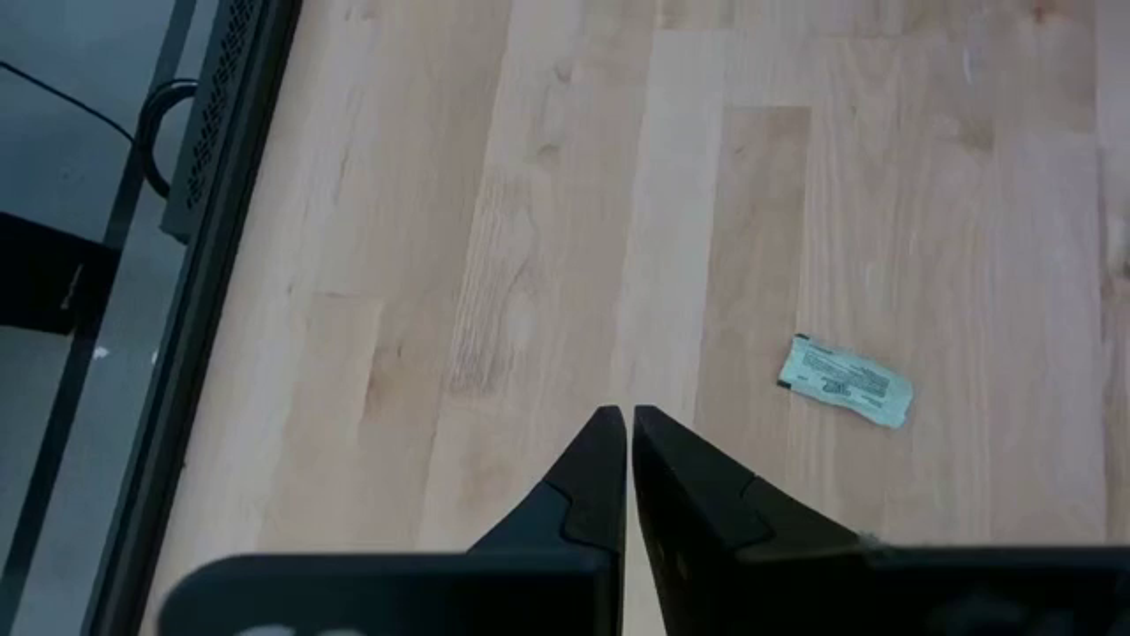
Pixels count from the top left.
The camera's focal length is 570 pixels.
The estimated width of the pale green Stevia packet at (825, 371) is 2.6 cm.
